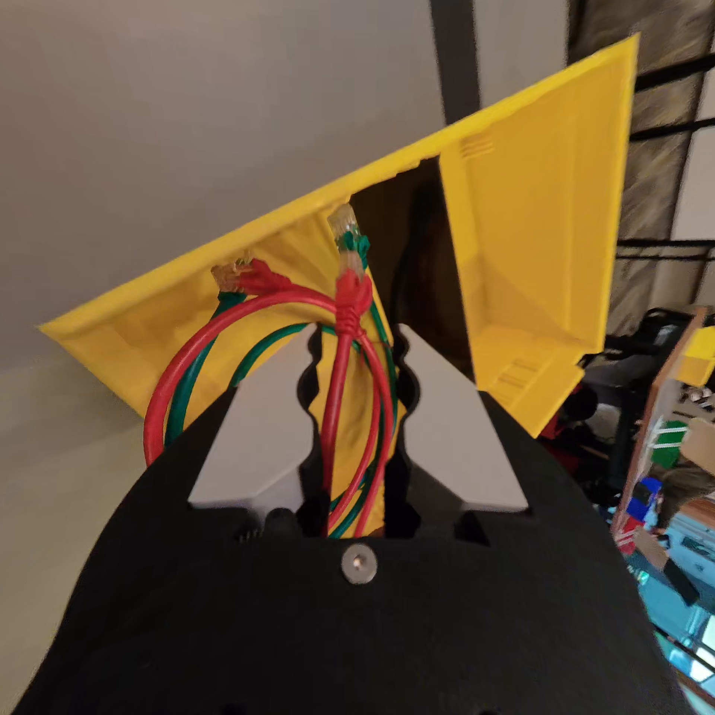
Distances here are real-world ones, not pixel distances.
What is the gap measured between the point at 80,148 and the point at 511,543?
0.196 m

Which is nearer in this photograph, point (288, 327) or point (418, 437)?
point (418, 437)

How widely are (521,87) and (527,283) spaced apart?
0.569 ft

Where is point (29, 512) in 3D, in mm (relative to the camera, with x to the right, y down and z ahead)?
(-156, 74, 143)

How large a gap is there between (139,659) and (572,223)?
11.63 inches

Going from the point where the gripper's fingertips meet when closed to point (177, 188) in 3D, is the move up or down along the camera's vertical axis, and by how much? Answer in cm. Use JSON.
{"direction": "up", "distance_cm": 6.6}

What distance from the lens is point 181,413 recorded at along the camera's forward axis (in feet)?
0.401

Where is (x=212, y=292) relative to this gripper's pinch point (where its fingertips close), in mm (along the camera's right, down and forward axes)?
(-79, -21, 11)

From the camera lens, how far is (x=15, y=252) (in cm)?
11.9

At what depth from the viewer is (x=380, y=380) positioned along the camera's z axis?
0.721 ft

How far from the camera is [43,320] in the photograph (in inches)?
5.06

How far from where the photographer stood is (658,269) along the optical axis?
12.109ft

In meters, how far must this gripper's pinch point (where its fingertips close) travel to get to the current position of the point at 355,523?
0.162

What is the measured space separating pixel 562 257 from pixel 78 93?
0.982 feet

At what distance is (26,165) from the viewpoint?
0.115m

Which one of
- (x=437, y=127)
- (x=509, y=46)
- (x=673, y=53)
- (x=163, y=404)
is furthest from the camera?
(x=673, y=53)

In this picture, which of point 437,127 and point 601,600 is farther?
point 437,127

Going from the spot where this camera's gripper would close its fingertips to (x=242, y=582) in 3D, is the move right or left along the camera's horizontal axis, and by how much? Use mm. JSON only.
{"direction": "left", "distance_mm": 19}

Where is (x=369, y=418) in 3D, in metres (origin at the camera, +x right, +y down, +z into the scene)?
(0.010, 0.052, 0.254)

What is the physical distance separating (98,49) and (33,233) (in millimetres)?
76

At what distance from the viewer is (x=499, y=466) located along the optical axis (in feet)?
0.231

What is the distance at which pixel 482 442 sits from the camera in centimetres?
7.6

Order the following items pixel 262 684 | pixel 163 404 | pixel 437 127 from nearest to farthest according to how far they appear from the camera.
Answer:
pixel 262 684
pixel 163 404
pixel 437 127

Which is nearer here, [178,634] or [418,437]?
[178,634]

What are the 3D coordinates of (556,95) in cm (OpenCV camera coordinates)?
(12.3, -16.1, 18.5)

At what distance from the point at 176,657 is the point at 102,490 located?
0.543ft

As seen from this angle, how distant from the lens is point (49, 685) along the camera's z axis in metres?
0.041
